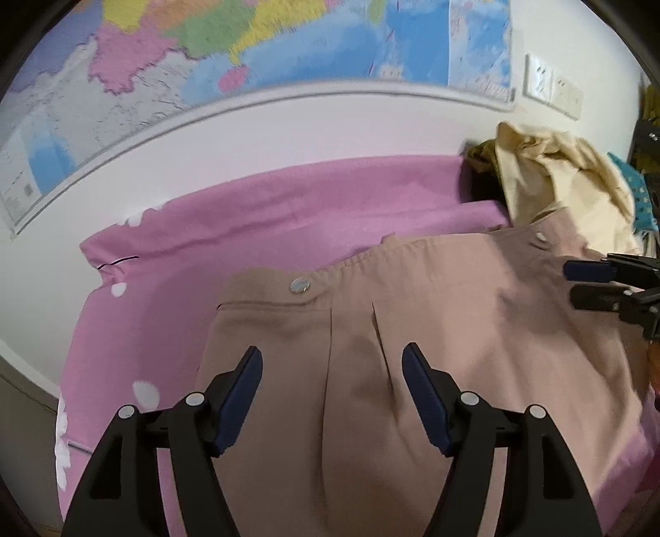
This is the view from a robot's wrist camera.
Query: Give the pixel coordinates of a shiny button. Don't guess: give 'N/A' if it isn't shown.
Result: column 299, row 286
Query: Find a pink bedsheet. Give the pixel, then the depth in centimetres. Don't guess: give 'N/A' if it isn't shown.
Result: column 288, row 206, 31.7 centimetres
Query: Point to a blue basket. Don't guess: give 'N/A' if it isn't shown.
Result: N/A
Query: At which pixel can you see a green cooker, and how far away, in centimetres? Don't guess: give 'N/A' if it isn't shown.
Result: N/A
